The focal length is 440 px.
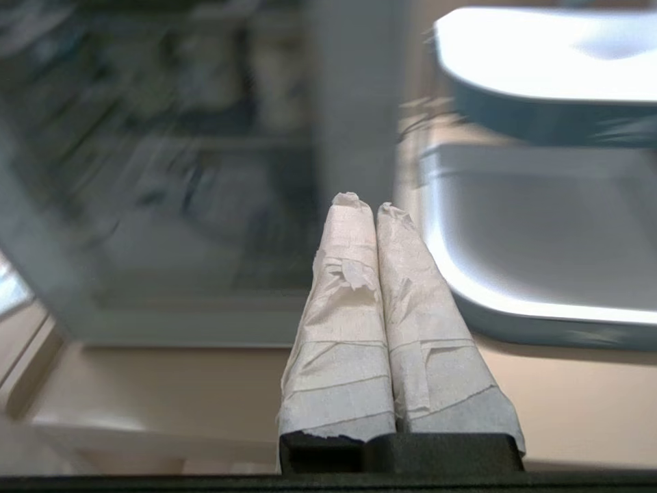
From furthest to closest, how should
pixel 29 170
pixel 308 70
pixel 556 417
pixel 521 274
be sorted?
1. pixel 521 274
2. pixel 556 417
3. pixel 29 170
4. pixel 308 70

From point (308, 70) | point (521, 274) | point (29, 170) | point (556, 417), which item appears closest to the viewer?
point (308, 70)

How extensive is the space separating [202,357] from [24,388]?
0.186m

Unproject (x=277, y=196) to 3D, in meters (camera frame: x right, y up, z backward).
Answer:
(-0.041, 0.040, -0.359)

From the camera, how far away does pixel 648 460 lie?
41.0 cm

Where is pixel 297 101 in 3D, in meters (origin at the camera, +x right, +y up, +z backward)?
(-0.021, 0.096, -0.298)

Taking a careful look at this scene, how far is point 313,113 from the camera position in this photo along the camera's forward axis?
301 millimetres

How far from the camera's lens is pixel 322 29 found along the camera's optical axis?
26.0 cm

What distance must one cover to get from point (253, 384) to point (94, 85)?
0.324 m

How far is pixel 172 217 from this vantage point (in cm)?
38.3

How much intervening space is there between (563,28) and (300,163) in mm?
366

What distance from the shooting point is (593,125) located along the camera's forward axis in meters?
0.407

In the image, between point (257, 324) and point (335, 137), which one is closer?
point (335, 137)

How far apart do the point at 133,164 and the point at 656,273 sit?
0.622 metres

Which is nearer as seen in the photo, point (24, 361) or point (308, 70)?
point (308, 70)

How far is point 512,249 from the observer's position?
1.998 ft

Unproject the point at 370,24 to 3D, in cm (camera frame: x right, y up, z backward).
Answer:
(2.4, 12.6, -25.4)

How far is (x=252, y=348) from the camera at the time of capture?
51.4cm

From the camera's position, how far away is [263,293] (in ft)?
1.460

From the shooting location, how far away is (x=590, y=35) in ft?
1.540

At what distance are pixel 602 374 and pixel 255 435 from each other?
373 mm

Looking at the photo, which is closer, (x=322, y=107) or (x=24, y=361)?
(x=322, y=107)

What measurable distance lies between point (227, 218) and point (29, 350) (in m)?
0.303
